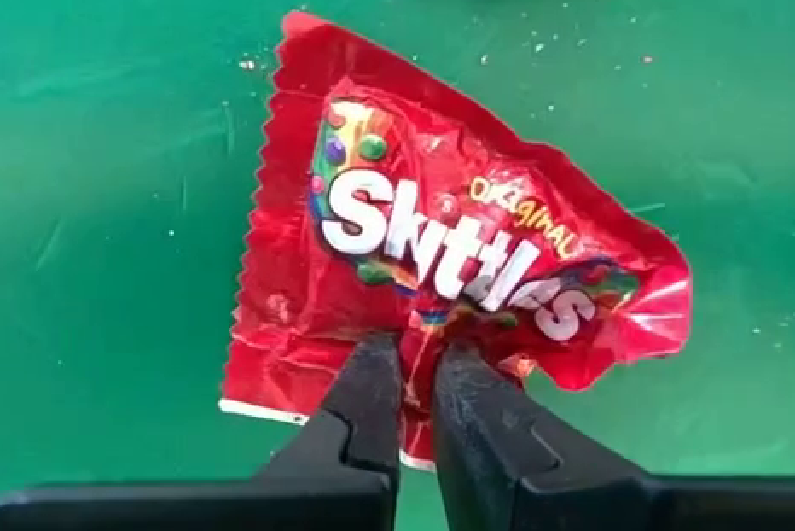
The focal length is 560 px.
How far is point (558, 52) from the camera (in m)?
0.092
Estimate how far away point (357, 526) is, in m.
0.035
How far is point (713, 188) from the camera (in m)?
0.099
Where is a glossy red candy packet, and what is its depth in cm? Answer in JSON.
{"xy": [437, 236], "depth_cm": 8.7}
